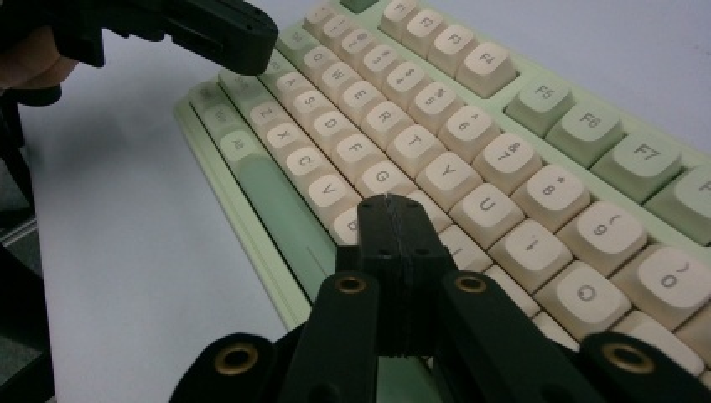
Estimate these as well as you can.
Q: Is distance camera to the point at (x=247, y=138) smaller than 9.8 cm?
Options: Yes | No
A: No
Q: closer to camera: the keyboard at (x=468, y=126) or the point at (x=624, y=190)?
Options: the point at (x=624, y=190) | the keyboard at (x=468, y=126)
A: the point at (x=624, y=190)
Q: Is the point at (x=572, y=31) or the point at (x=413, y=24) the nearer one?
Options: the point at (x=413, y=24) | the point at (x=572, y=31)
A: the point at (x=413, y=24)
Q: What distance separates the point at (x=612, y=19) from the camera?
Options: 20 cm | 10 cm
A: 20 cm
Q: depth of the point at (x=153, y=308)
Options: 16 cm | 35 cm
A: 16 cm
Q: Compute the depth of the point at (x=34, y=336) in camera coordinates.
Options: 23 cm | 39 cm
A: 39 cm
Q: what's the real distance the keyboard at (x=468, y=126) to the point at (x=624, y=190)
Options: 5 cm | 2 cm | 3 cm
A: 5 cm
